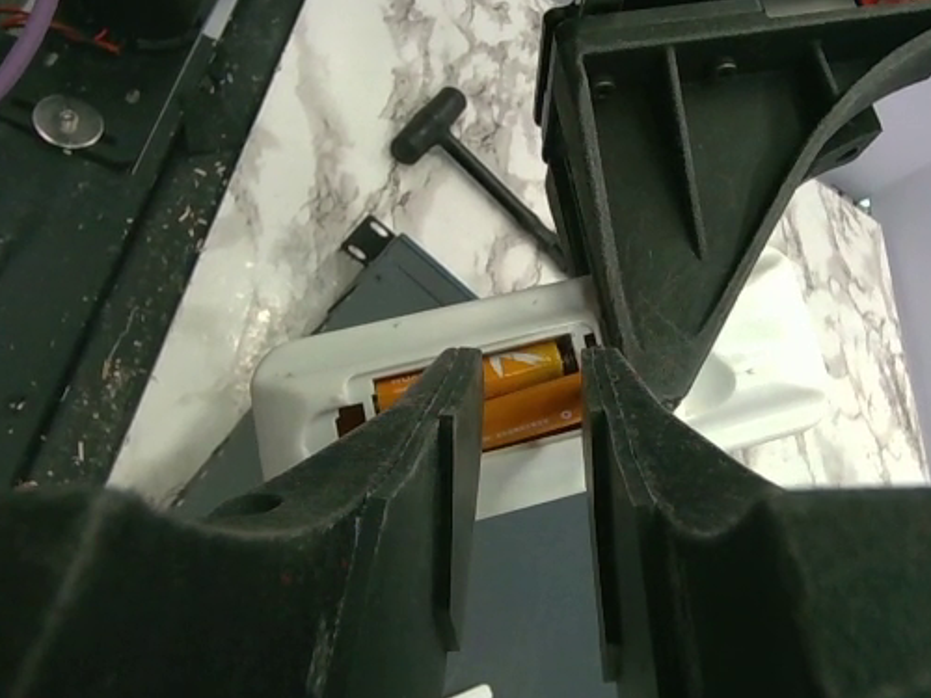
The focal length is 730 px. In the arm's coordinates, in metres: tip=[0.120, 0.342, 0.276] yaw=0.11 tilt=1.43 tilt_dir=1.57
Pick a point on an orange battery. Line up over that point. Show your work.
Orange battery: pixel (539, 412)
Where the gripper would land: (494, 384)
Gap right in the image ≈ 0.009 m
Gap up in the image ≈ -0.006 m
Image right, in the arm's axes = (cos(yaw), sin(yaw)) = (cos(0.11), sin(0.11)) = (0.994, 0.110)
Image up, in the arm's axes = (-sin(yaw), cos(yaw)) = (-0.110, 0.994)
Move = gap right * image right + gap up * image up = 0.009 * (0.994, 0.110) + (-0.006) * (-0.110, 0.994) = (0.010, -0.005) m
New position = tip + move = (0.120, 0.342) + (0.010, -0.005) = (0.130, 0.337) m
Distance to move = sqrt(0.010^2 + (-0.005)^2) = 0.011 m
Already lined up (within 0.02 m)? 0.011 < 0.02, so yes
